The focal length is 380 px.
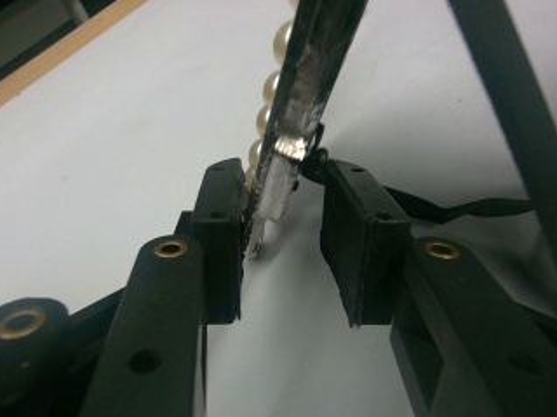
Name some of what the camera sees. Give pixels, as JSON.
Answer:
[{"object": "broad black strap", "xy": [514, 112]}, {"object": "thin black cord", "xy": [448, 209]}]

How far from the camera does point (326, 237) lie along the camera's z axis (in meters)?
0.12

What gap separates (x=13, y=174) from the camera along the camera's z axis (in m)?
0.23

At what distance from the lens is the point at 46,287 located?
6.63 inches

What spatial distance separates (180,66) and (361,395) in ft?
0.81

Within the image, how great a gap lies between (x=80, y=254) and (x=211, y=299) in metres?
0.12

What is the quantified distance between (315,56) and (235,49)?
224 mm

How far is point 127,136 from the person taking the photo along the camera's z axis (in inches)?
9.08

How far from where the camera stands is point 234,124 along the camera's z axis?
21.9cm

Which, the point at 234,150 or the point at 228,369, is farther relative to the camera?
the point at 234,150

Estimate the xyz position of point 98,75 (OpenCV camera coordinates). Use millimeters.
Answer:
(-142, -105, 290)

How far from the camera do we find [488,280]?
0.233ft

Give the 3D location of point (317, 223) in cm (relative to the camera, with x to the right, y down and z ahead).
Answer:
(1.7, 0.6, 16.7)

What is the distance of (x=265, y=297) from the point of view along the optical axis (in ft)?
0.48

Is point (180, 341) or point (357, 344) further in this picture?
point (357, 344)

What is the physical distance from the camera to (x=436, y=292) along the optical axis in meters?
0.07

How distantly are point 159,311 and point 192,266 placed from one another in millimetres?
13

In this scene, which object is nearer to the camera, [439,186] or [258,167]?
[258,167]
